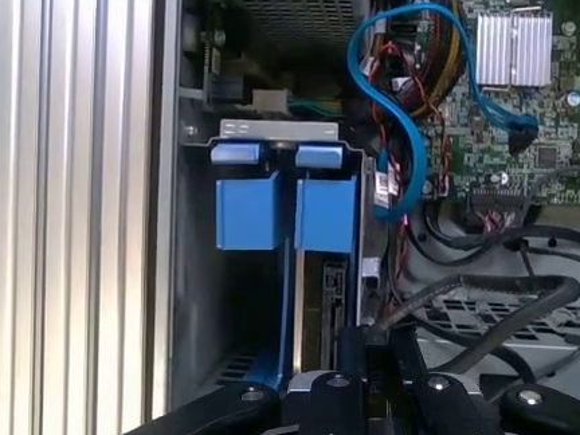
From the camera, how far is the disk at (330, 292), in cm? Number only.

20.2

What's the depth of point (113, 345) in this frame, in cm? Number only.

37.5

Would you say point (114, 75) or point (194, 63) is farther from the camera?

point (114, 75)

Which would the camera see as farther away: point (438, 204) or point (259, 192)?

point (438, 204)

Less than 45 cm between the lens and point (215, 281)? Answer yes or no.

yes

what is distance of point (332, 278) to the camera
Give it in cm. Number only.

20.1

